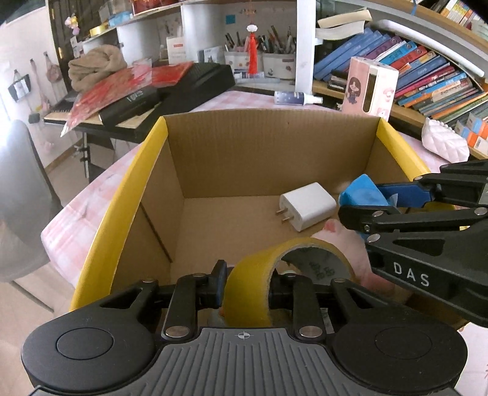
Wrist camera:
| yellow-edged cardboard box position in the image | <121, 207> |
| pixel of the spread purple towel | spread purple towel not found |
